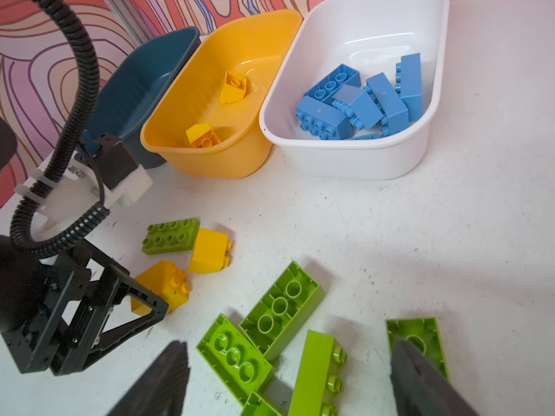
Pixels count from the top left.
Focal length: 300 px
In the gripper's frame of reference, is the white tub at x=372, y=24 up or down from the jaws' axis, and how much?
8.3 centimeters up
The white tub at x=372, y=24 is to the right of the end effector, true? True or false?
True
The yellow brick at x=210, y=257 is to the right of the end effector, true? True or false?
False
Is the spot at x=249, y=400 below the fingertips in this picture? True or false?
True
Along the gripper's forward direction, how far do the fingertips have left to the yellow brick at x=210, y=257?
Approx. 16.5 centimeters
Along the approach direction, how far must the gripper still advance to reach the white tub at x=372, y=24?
Approx. 38.2 centimeters
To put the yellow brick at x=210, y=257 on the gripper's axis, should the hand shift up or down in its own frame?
Down
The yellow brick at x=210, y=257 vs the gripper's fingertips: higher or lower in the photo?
Higher
